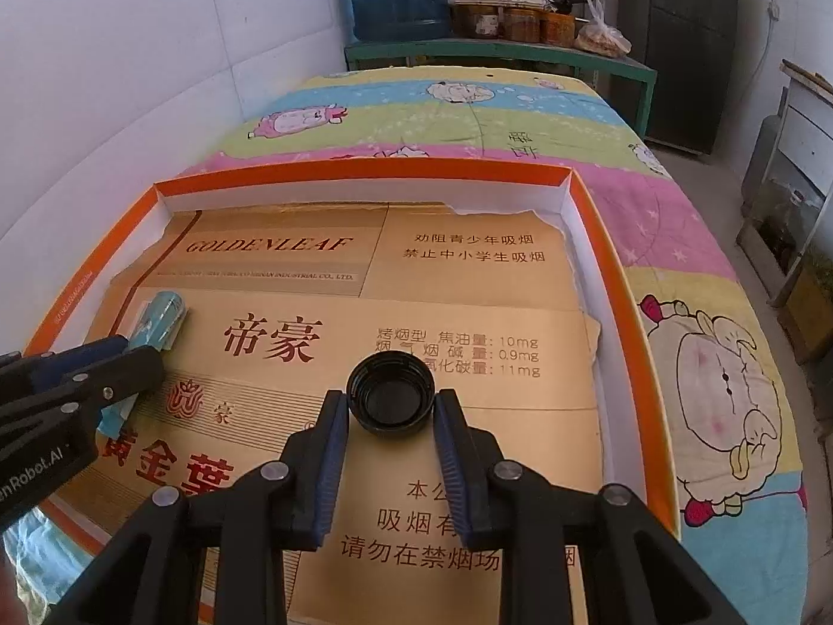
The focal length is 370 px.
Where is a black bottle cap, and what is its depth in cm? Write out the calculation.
Location: (391, 388)
Edge pixels: (391, 351), (391, 435)
Apparent size = 435 - 351 = 84 px
Real size: about 3.0 cm
Depth = focal length * real size / apparent size = 370 * 3.0 / 84 = 13.2 cm
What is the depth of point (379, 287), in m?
0.174
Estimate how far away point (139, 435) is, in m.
0.131
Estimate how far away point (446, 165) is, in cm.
20.3
